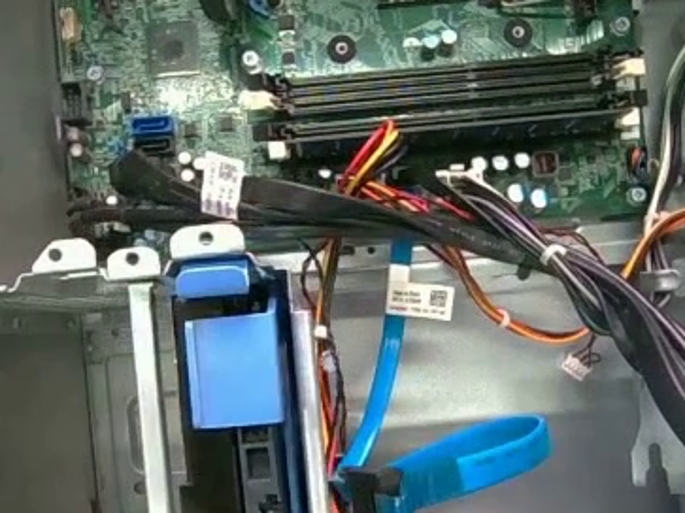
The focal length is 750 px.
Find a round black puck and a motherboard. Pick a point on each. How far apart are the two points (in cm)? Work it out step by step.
Round black puck: pixel (342, 48), depth ≈ 31.5 cm
Motherboard: pixel (257, 14), depth ≈ 30.8 cm
Offset in the image plane ≈ 3.7 cm
Depth offset = 31.5 − 30.8 = 0.7 cm
Total distance = √(offset in the image plane² + depth offset²) = √(3.7² + 0.7²) = 3.8 cm
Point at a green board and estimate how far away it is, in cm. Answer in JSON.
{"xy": [153, 57], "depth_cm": 31.6}
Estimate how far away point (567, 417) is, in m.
0.332
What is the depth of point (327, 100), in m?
0.309
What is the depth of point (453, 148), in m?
0.307
